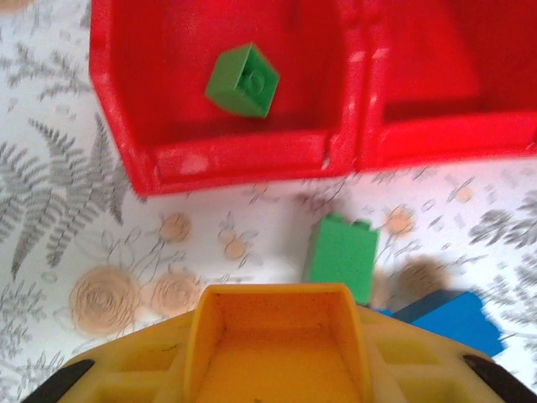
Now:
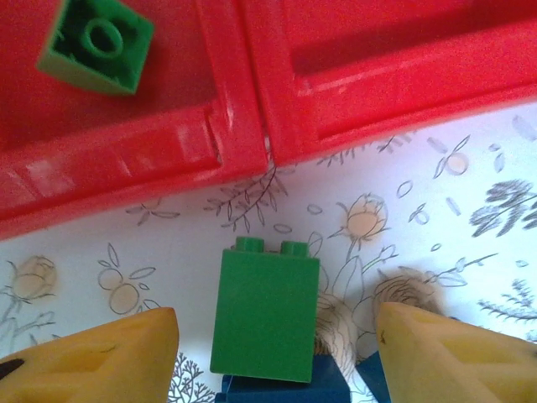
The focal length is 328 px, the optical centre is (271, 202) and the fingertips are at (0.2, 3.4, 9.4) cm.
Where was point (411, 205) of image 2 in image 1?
[431, 217]
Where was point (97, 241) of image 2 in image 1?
[220, 209]
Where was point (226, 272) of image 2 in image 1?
[322, 231]
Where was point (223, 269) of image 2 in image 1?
[319, 232]
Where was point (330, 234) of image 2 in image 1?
[376, 227]
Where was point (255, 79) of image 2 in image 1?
[362, 118]
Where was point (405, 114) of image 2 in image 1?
[437, 153]
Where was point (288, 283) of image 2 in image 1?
[359, 244]
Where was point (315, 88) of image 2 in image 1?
[392, 129]
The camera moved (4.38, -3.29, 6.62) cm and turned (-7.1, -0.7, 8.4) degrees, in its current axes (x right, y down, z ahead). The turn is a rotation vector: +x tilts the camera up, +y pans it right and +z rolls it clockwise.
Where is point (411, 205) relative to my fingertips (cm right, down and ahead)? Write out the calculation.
Match in image 1: (431, 217)
Lens distortion: small
With the camera's turn undone = (431, 217) rotated by (7.1, 0.7, -8.4) degrees = (435, 152)
Parallax in y = 152 - 205 = -53 px
Pixels from centre = 152 - 202 = -50 px
Depth = (focal length * move down - pixels from centre * move ahead) / parallax = (328 * (-3.29) - (-50) * 6.62) / (-53) = (-1079.12 - (-331)) / (-53) = -748.12 / (-53) = 14.1 cm
Right of the camera = (x - centre x) * depth / focal length = (411 - 271) * 14.1 / 328 = 6.0 cm
Down from the camera = (y - centre y) * depth / focal length = (205 - 202) * 14.1 / 328 = 0.1 cm
Offset = (right, down, depth) - fingertips = (6.0, 0.1, 14.1) - (0.2, 3.4, 9.4) = (5.8, -3.3, 4.7) cm
Between the fingers? no
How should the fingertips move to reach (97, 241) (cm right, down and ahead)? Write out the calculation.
Match in image 1: (220, 209)
Lens distortion: small
With the camera's turn undone = (220, 209) rotated by (7.1, 0.7, -8.4) degrees = (222, 176)
Parallax in x = 222 - 97 = 125 px
Pixels from centre = 222 - 271 = -49 px
Depth = (focal length * move right - pixels from centre * move ahead) / parallax = (328 * 4.38 - (-49) * 6.62) / 125 = (1436.64 - (-324.38)) / 125 = 1761.02 / 125 = 14.1 cm
Right of the camera = (x - centre x) * depth / focal length = (97 - 271) * 14.1 / 328 = -7.5 cm
Down from the camera = (y - centre y) * depth / focal length = (241 - 202) * 14.1 / 328 = 1.7 cm
Offset = (right, down, depth) - fingertips = (-7.5, 1.7, 14.1) - (0.2, 3.4, 9.4) = (-7.7, -1.7, 4.7) cm
Between the fingers? no
